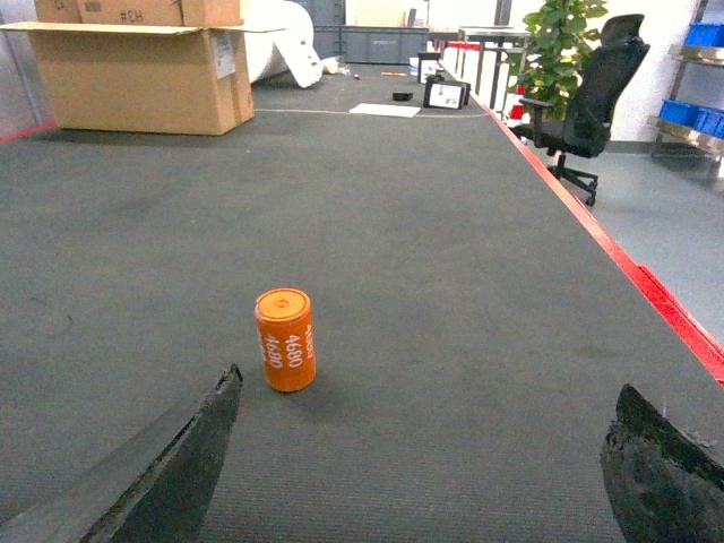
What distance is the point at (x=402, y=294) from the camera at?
About 55 centimeters from the camera.
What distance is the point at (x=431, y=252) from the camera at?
About 64 centimeters from the camera.
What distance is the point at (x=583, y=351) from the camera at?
About 46 centimeters from the camera.
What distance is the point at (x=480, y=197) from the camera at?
About 84 centimeters from the camera.
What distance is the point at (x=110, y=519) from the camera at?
About 6 centimeters from the camera.
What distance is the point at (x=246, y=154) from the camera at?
About 104 centimeters from the camera.
